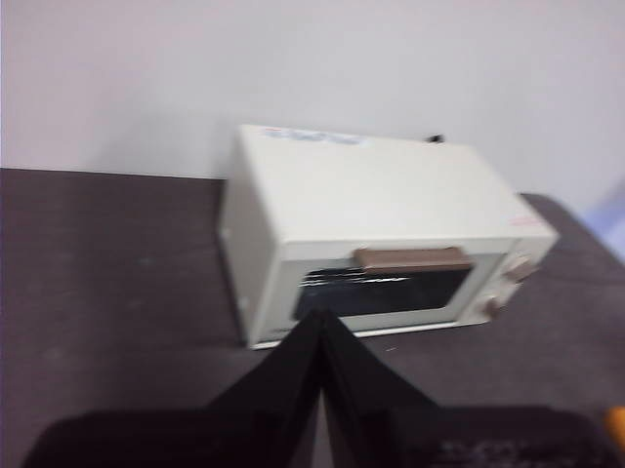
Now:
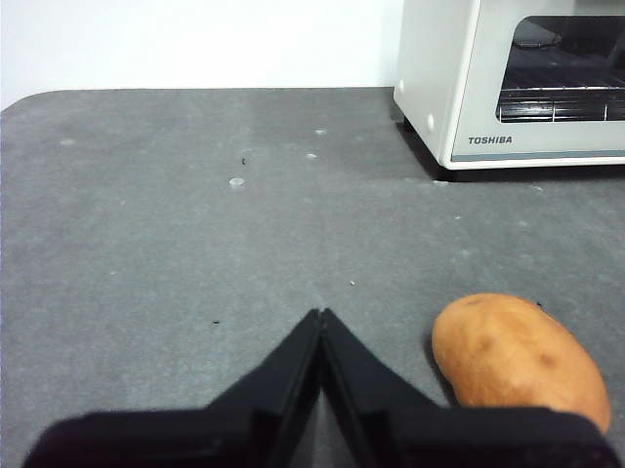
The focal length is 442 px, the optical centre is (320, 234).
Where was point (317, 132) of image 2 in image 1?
[143, 261]
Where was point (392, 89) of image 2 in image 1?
[223, 187]
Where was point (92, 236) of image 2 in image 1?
out of view
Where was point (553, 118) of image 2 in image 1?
hidden
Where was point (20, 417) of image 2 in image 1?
out of view
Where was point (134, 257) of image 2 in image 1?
out of view
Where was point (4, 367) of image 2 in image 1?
out of view
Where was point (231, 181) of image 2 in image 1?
[51, 353]
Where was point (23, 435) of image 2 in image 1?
out of view
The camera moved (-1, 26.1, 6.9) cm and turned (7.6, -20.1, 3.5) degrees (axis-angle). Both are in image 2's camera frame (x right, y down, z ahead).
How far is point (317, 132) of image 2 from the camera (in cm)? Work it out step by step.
In image 1: (143, 261)
Lens distortion: small
Without the rotation = (143, 261) rotated by (-7.6, 20.1, -3.5) degrees = (309, 323)
Shift in y = 323 - 132 = 191 px
Pixels from centre = 323 - 234 = 89 px
Depth = (focal length * move down - pixels from centre * move ahead) / shift = (442 * 26.1 - 89 * 6.9) / 191 = (11536.2 - 614.1) / 191 = 10922.1 / 191 = 57.2 cm
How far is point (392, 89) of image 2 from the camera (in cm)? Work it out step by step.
In image 1: (223, 187)
Lens distortion: small
Without the rotation = (223, 187) rotated by (-7.6, 20.1, -3.5) degrees = (379, 248)
Shift in y = 248 - 89 = 159 px
Pixels from centre = 248 - 234 = 14 px
Depth = (focal length * move down - pixels from centre * move ahead) / shift = (442 * 26.1 - 14 * 6.9) / 159 = (11536.2 - 96.6) / 159 = 11439.6 / 159 = 71.9 cm
